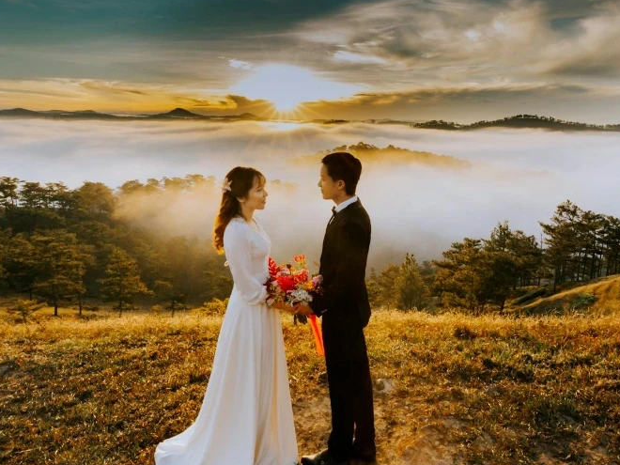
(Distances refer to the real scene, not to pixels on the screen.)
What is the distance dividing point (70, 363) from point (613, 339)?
36.0ft

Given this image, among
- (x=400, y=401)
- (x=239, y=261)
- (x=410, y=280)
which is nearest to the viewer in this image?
(x=239, y=261)

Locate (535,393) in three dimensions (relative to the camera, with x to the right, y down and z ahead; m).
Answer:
(3.51, 2.50, 6.71)

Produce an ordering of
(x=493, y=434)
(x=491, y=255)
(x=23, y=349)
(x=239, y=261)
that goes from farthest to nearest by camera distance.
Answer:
1. (x=491, y=255)
2. (x=23, y=349)
3. (x=493, y=434)
4. (x=239, y=261)

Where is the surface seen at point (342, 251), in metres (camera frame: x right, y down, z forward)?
(0.36, 0.21, 4.86)

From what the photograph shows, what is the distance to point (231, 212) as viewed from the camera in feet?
17.0

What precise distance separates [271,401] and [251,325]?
1078 mm

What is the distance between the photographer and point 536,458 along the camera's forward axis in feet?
17.7

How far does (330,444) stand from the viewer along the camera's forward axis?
219 inches

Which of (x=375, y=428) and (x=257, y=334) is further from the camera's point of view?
(x=375, y=428)

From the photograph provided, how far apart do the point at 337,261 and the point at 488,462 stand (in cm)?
320

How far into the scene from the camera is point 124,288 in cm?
7005

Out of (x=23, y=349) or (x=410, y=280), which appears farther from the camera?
(x=410, y=280)

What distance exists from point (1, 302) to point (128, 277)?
2245cm

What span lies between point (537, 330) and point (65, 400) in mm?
9354

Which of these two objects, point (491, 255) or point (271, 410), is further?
point (491, 255)

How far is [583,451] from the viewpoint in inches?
214

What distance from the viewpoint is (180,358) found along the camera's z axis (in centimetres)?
965

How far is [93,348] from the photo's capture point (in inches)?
415

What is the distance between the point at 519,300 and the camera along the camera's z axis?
74344 millimetres

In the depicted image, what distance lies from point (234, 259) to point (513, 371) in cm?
549

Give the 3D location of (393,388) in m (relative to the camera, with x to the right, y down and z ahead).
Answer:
(1.42, 2.66, 7.48)

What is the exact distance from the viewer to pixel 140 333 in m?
11.5
